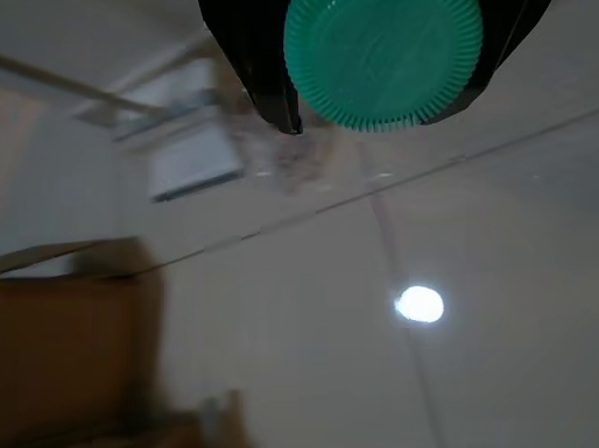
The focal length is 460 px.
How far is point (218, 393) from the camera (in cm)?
79.9
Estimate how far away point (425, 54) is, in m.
0.07
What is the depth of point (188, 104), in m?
0.80
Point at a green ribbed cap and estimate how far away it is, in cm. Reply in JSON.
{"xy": [383, 41], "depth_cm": 6.7}
